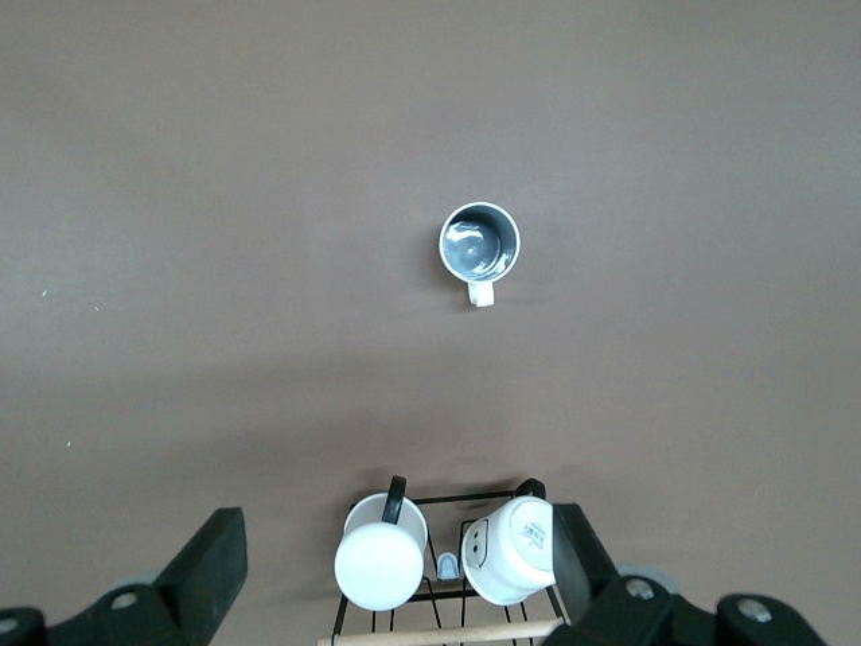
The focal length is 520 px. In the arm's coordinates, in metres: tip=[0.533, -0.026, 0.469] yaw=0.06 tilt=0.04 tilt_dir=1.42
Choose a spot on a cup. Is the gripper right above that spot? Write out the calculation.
Cup: pixel (381, 551)
Spot straight below the gripper: (418, 344)
Gap right in the picture: about -0.038 m
Gap up in the picture: about -0.181 m
Picture right, in the arm's axes = (cos(yaw), sin(yaw)) = (cos(0.06), sin(0.06)) = (0.998, 0.060)
Picture up, in the arm's axes = (-sin(yaw), cos(yaw)) = (-0.060, 0.998)
Move = gap right * picture right + gap up * picture up = -0.038 * (0.998, 0.060) + (-0.181) * (-0.060, 0.998) = (-0.027, -0.183) m
New position = tip + move = (0.533, -0.026) + (-0.027, -0.183) = (0.506, -0.209) m
Distance to move = sqrt((-0.027)^2 + (-0.183)^2) = 0.185 m
Lined up (within 0.02 m)? 0.185 >= 0.02, so no
